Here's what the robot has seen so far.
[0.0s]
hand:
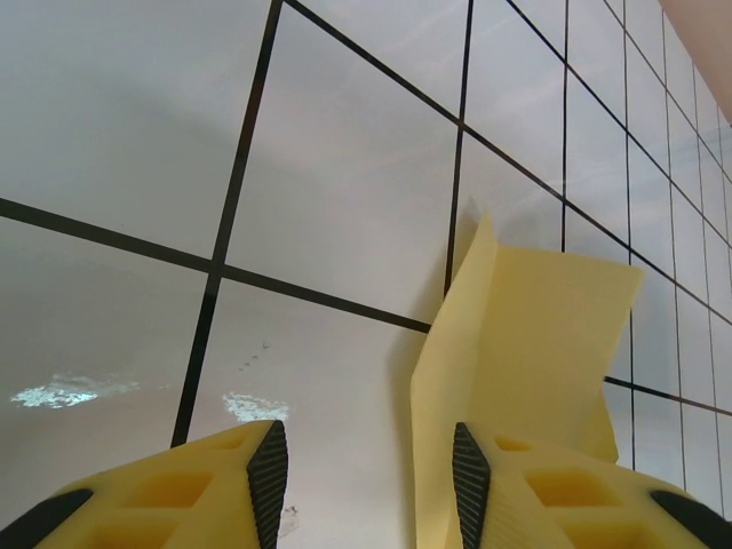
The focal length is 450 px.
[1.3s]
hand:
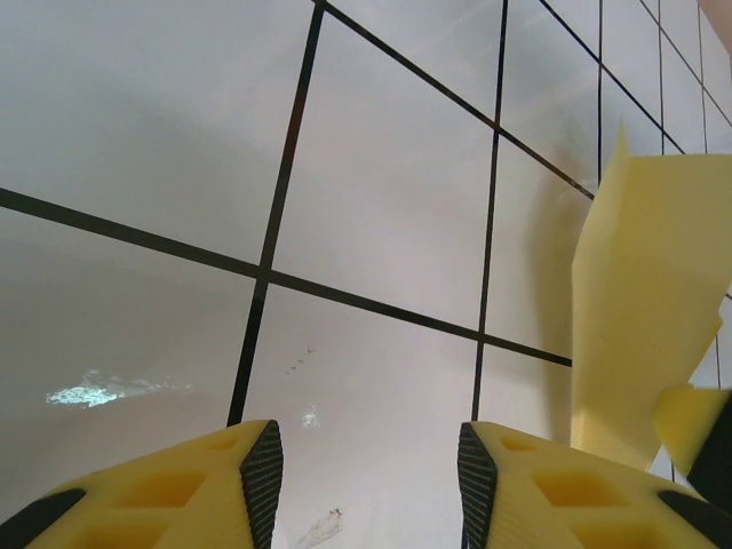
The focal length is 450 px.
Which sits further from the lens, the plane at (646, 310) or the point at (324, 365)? The plane at (646, 310)
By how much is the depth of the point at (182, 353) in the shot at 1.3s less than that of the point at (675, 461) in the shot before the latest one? 23 cm
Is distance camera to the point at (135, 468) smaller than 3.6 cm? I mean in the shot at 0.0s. No
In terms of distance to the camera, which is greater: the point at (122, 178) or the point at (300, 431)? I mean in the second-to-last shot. The point at (300, 431)
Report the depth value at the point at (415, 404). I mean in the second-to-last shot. Roughly 17 cm
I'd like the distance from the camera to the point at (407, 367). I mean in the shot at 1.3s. Roughly 16 cm
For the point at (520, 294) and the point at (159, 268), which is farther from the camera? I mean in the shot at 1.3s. The point at (520, 294)
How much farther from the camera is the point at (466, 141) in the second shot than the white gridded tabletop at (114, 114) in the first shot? 8 cm
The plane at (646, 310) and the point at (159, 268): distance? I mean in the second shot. Roughly 20 cm
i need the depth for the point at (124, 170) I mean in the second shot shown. Roughly 11 cm
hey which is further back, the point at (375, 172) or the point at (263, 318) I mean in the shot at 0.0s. The point at (375, 172)
